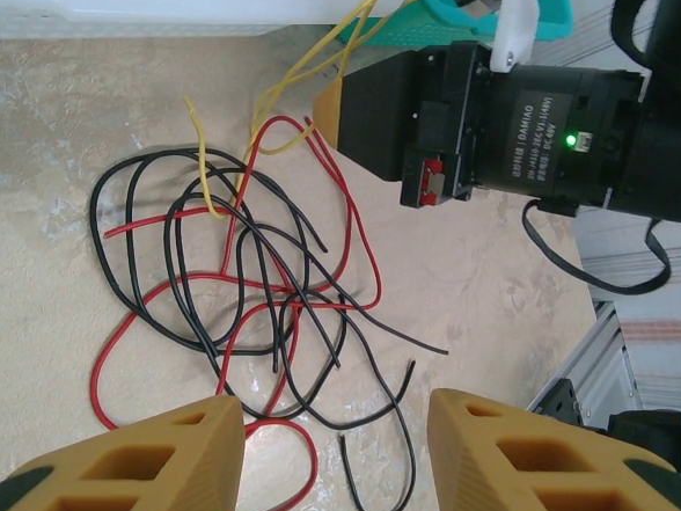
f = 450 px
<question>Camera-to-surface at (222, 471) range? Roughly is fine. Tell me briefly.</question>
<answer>Looks like 3 inches.</answer>
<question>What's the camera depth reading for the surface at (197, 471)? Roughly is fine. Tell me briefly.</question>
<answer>Roughly 3 inches.</answer>
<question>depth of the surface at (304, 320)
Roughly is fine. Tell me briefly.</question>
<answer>The surface at (304, 320) sits about 12 inches away.</answer>
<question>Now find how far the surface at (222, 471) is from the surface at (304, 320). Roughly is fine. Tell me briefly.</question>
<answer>It comes to 9 inches.</answer>
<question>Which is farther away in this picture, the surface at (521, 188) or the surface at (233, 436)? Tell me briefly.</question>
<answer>The surface at (521, 188) is farther.</answer>
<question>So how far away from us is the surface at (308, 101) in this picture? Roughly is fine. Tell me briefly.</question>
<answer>Roughly 13 inches.</answer>
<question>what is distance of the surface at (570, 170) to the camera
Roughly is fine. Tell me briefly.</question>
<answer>Around 7 inches.</answer>
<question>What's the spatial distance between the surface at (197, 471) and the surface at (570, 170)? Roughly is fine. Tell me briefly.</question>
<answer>About 7 inches apart.</answer>
